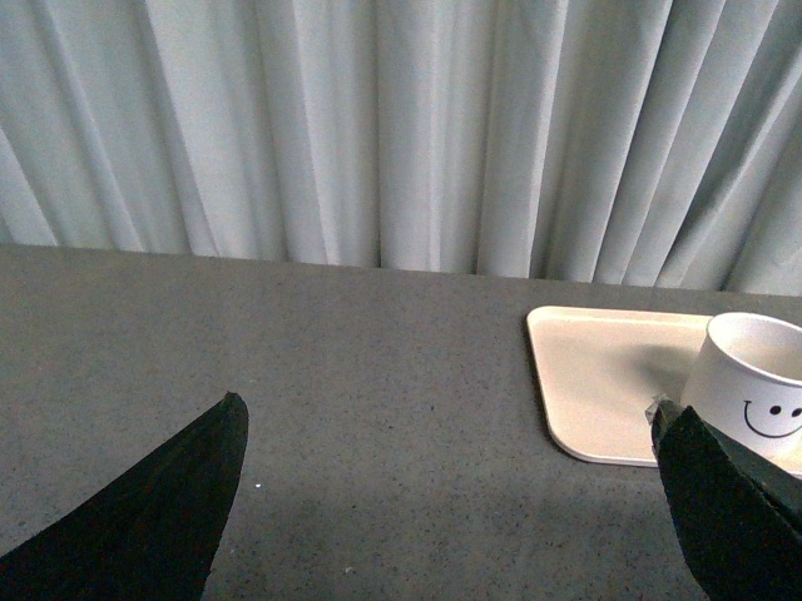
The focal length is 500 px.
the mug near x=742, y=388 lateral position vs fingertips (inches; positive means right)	9
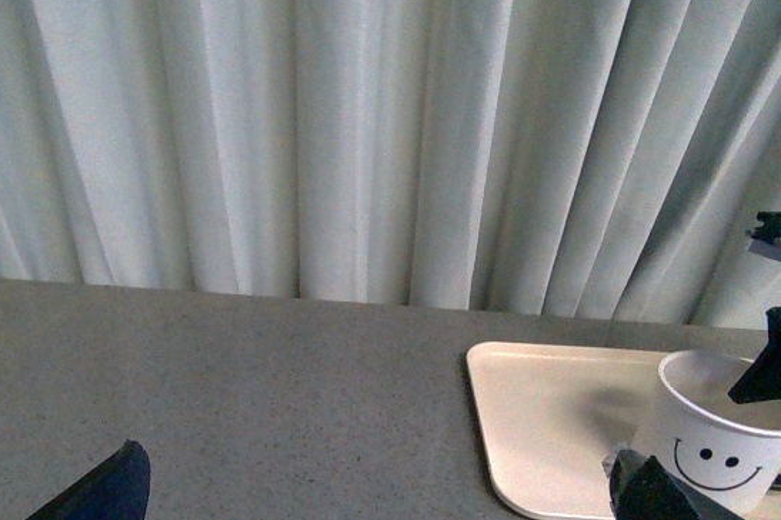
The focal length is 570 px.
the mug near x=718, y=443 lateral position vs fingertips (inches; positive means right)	9
